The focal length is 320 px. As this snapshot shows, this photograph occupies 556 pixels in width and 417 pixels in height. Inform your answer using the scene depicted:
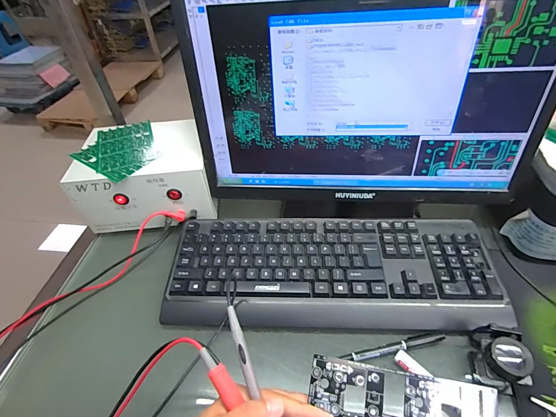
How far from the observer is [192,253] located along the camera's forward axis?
45.1 centimetres

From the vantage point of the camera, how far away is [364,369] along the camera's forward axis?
290 millimetres

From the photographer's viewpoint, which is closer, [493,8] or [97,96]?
[493,8]

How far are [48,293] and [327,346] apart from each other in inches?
16.20

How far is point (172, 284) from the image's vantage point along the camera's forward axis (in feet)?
1.392

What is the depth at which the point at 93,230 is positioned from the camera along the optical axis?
1.693 feet

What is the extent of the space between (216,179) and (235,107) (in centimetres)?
11.8

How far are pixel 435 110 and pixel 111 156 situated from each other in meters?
0.460

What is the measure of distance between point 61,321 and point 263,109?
1.278ft

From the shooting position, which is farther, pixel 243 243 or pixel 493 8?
pixel 243 243

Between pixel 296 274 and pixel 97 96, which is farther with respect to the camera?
pixel 97 96

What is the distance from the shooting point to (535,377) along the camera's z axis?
0.345 metres

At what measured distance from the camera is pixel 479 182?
433 mm

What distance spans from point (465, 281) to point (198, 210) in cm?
39.1

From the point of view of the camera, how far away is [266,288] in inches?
16.08

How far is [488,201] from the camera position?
0.465 meters

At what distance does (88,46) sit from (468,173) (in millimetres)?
603

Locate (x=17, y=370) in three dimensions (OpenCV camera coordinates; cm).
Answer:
(-31.7, 19.7, 38.3)

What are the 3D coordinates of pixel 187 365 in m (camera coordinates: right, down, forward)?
(-0.105, 0.183, 0.367)

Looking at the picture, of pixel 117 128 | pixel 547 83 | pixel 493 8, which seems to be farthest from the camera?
pixel 117 128

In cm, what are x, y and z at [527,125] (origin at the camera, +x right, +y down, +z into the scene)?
(30.3, -10.1, 38.4)

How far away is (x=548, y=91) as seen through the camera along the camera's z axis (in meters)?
0.359

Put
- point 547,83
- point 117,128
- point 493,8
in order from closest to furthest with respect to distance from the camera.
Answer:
point 493,8 → point 547,83 → point 117,128
